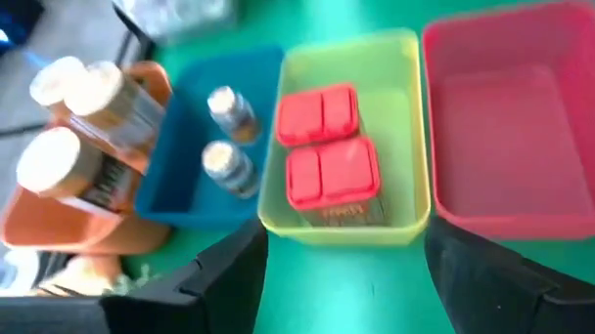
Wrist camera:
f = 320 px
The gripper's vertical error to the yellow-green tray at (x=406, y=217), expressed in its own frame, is 7.0 cm down.
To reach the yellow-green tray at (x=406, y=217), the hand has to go right.
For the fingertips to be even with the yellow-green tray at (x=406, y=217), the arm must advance 15.4 cm.
